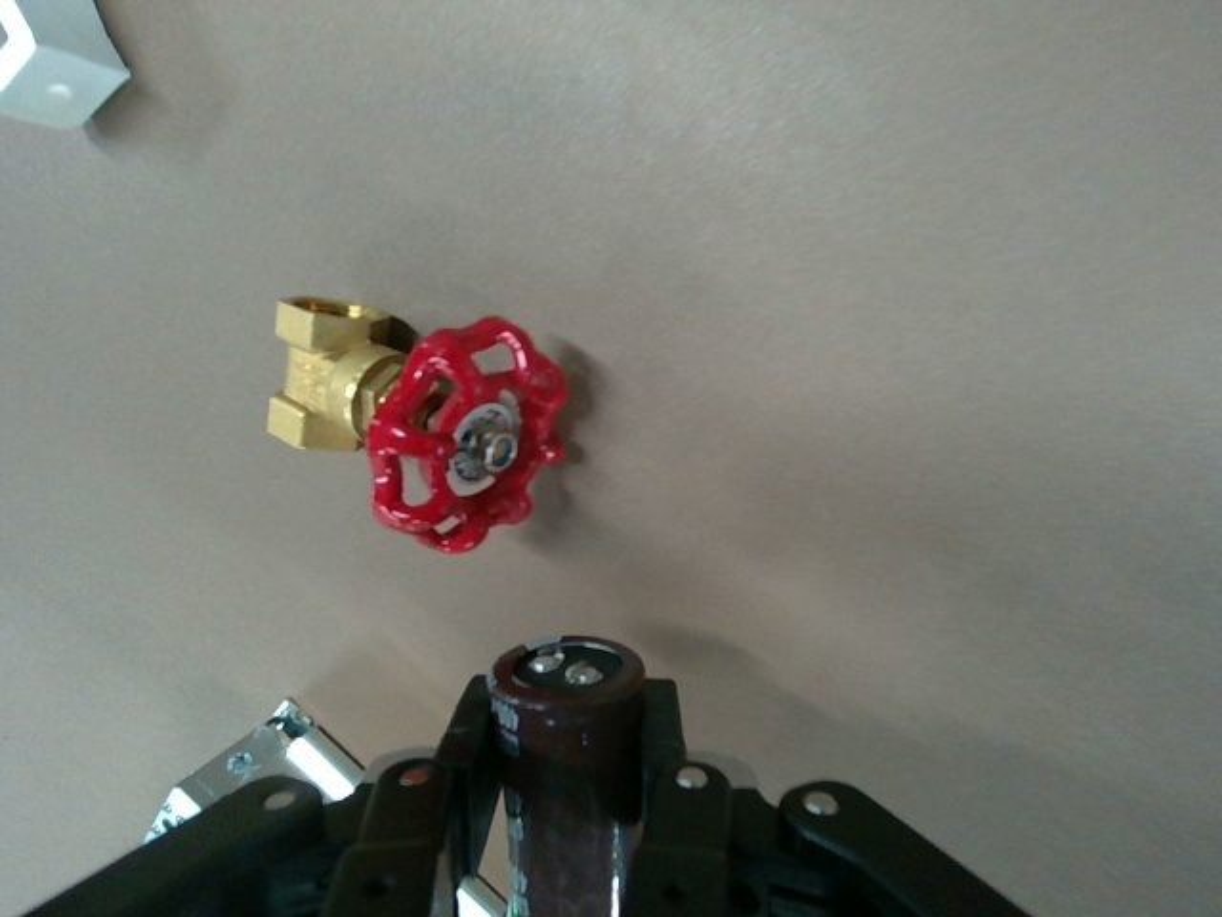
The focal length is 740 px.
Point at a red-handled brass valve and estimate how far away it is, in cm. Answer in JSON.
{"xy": [461, 434], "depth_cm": 14.7}
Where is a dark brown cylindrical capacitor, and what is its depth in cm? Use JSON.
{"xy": [566, 692], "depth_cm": 13.8}
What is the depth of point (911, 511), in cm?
16.0
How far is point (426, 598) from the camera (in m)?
0.207
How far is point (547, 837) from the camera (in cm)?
14.1
